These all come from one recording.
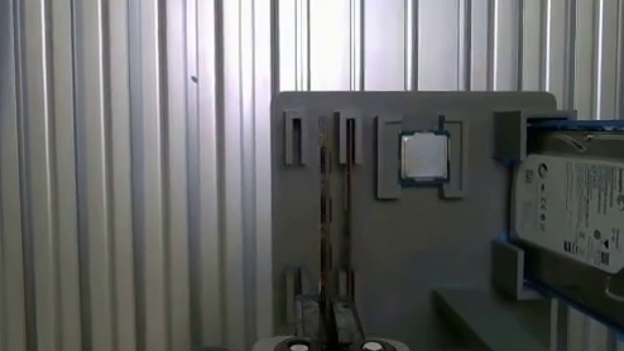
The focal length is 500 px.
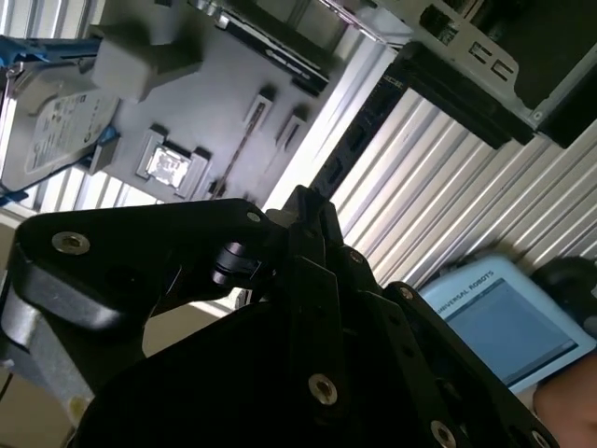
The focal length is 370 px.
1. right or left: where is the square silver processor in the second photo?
left
